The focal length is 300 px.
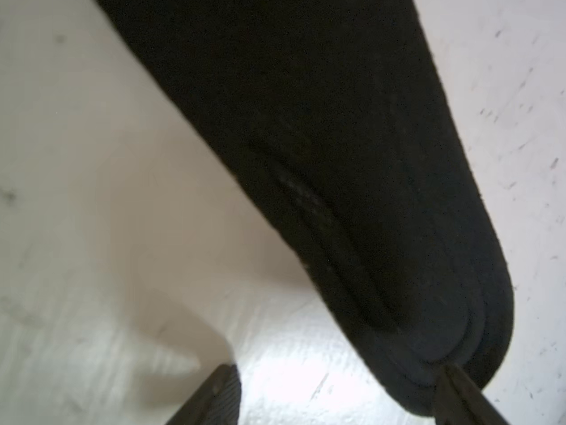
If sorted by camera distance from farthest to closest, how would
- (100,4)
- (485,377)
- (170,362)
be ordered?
(485,377), (170,362), (100,4)

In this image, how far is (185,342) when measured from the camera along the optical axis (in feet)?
0.323

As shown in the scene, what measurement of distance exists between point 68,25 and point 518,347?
200mm

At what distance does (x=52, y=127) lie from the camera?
8.2cm

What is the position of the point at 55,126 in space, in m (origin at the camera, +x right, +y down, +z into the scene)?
(-0.052, -0.019, 0.082)

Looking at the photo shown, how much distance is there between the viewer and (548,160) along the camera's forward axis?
0.112 metres

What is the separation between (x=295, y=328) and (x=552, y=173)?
12.8 cm

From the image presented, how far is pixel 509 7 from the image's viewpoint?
9.6 cm

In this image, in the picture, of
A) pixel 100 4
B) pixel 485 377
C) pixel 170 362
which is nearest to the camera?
pixel 100 4

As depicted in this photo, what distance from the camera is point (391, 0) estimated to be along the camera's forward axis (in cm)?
8.8

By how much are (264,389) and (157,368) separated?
0.114ft

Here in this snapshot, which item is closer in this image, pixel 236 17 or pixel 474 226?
pixel 236 17

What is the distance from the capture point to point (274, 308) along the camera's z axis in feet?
0.335

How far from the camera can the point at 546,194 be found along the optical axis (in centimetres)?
11.5

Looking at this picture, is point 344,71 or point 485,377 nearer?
point 344,71

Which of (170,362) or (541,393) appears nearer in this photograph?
(170,362)

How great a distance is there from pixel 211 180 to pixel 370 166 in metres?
0.049

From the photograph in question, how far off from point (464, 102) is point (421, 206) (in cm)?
4.0

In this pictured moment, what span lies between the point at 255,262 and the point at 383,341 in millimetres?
58

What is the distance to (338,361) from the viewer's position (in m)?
0.111

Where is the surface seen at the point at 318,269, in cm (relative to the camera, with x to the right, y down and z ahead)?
(1.3, 1.8, 10.1)

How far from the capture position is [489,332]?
119 mm

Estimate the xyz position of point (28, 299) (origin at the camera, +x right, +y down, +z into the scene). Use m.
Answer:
(-0.062, 0.020, 0.088)
